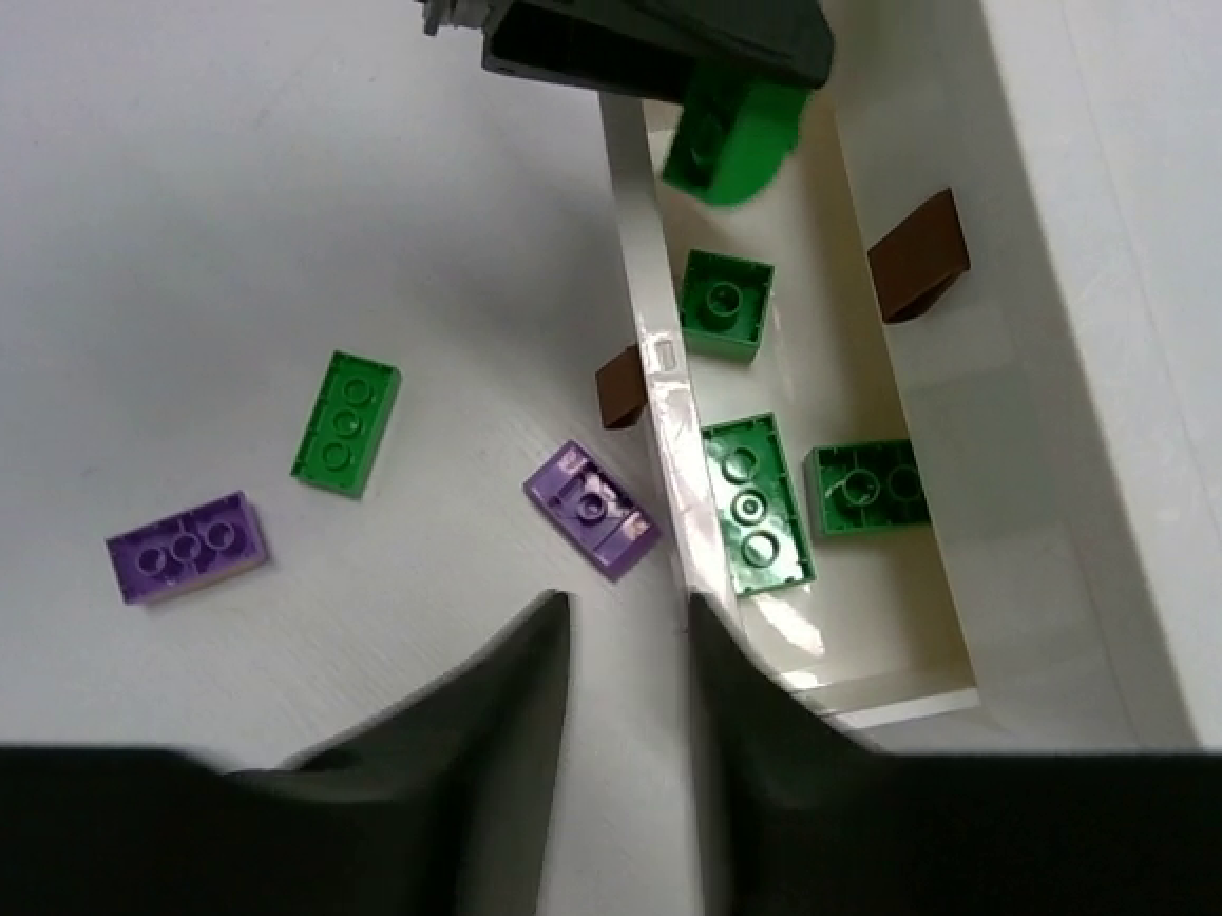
Operator: Relative to the studded green brick at pixel column 866, row 490, is the purple lego at pixel column 186, row 549 on the left or the right in the image?
Robot: Left.
Operator: If the robot picked up the purple lego at pixel column 186, row 549, would it need to carry it left or right to reach the green lego at pixel column 750, row 475?
Robot: Right.
